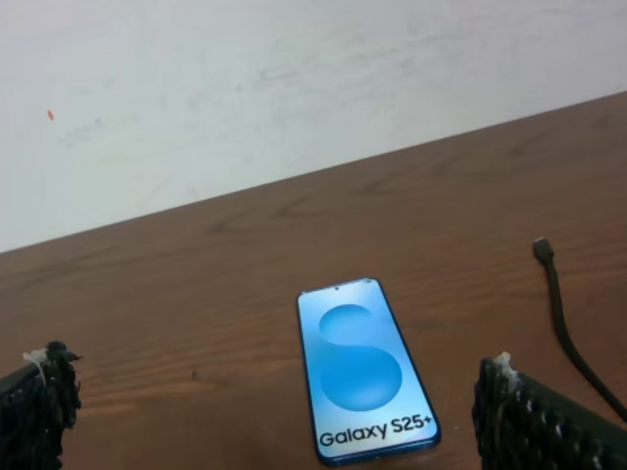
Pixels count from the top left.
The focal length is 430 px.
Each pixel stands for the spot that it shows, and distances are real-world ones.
The segment joining point (25,329) and point (281,78) has a length of 417 millimetres.
The segment joining point (233,46) and point (409,240) has a length of 321 millimetres.
The segment joining point (48,388) and point (527,281) has a length of 356 millimetres.
